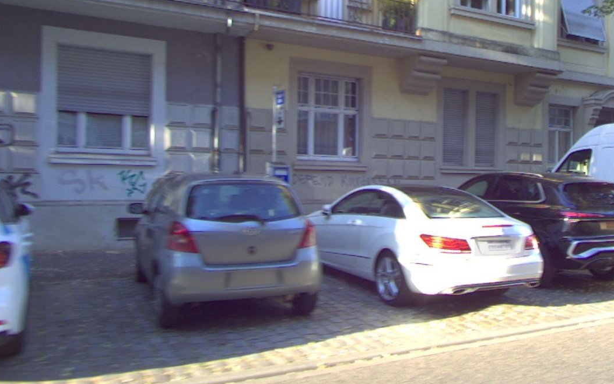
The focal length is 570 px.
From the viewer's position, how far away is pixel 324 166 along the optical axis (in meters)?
12.8

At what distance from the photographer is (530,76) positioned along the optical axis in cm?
1457

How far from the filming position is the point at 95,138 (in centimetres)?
1136

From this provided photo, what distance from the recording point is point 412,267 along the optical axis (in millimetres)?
6349

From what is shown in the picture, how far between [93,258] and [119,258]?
0.39 metres

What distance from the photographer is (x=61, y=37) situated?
10.8m

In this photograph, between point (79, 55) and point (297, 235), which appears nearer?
point (297, 235)

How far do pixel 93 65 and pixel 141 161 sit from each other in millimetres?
1917

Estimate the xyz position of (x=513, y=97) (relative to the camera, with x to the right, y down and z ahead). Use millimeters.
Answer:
(5629, -2469, 15019)

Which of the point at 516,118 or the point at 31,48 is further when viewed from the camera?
the point at 516,118

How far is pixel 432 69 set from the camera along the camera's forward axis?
13370 millimetres

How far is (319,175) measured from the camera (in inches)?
508

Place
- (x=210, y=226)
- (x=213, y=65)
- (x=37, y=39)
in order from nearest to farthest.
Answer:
(x=210, y=226), (x=37, y=39), (x=213, y=65)

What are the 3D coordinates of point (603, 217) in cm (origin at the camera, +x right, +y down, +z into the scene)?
(408, 35, 751)

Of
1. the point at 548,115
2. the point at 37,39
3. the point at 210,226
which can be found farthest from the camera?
the point at 548,115

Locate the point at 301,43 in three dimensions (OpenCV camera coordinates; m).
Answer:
(-0.09, -3.12, 12.60)

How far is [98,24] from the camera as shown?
1100 centimetres

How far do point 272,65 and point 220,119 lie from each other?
63.3 inches

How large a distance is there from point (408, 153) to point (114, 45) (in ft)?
22.4

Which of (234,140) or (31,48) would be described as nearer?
(31,48)

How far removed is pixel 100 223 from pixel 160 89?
2658mm

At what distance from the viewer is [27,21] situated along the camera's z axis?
10527 millimetres

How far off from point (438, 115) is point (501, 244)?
8227mm
